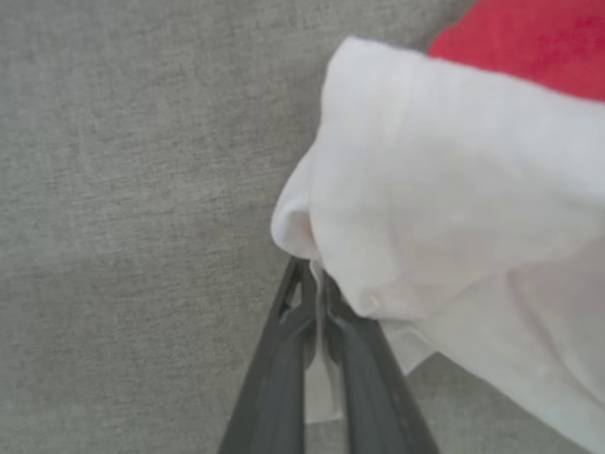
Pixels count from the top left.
The estimated depth of point (316, 59) from the camera is 10cm.
The estimated distance from point (170, 393) to point (316, 59) is 11cm.
The Euclidean distance from point (119, 101) to point (209, 409) measures 10cm.
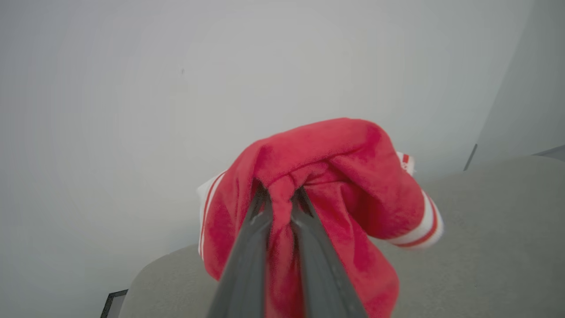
The estimated depth of point (152, 42) from the camera is 37cm.
The estimated distance from point (483, 289) to point (111, 255) is 90cm.
The Euclidean distance from point (201, 34) to point (152, 42) measures 9cm.
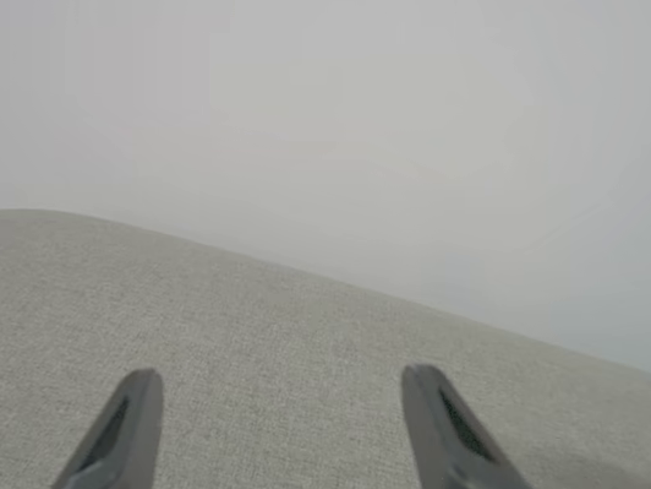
The estimated depth of point (373, 63) from the camera is 62cm.
The estimated distance from point (483, 358) to point (326, 322) is 12cm.
The Euclidean distance from point (268, 151) to point (483, 392) measures 37cm.
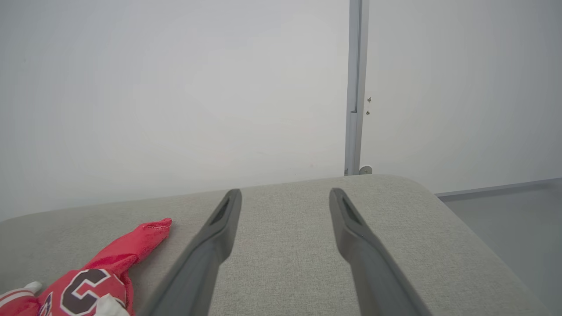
The estimated depth of point (138, 45) from the camera is 50cm.
The estimated distance from point (325, 208) to point (473, 129) is 69cm.
The Euclidean distance from point (103, 156) to point (360, 107) measures 78cm.
